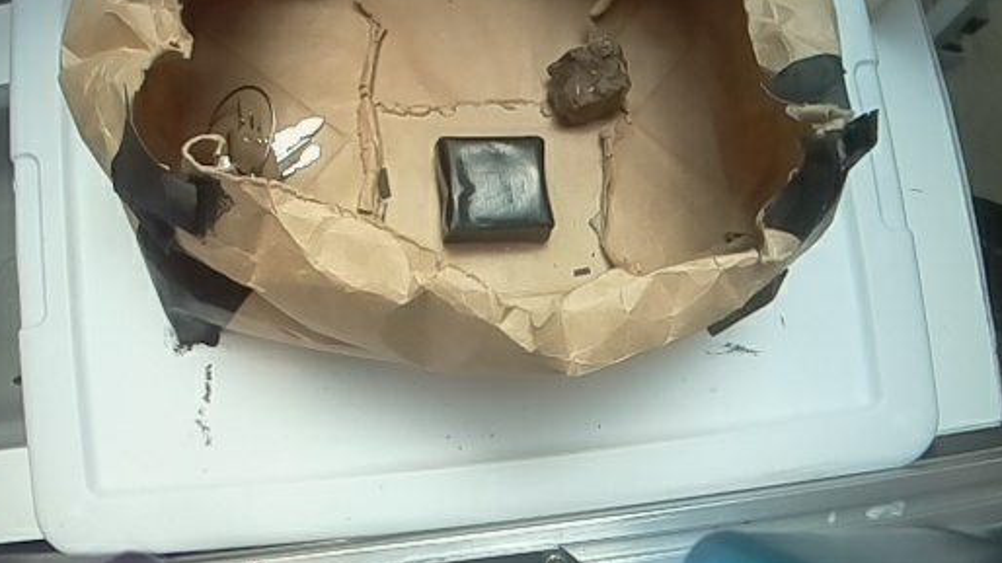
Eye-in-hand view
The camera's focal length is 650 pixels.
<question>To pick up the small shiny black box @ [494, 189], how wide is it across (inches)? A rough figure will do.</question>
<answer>2 in</answer>
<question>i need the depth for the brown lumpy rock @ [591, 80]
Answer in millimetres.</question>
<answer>272 mm</answer>
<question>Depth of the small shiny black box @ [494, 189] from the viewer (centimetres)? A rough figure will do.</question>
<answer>28 cm</answer>
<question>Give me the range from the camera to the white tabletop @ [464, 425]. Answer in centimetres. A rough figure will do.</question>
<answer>29 cm</answer>
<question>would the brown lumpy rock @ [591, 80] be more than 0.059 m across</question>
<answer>No</answer>
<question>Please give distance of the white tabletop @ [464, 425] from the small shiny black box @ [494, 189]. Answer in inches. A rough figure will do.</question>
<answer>4 in</answer>
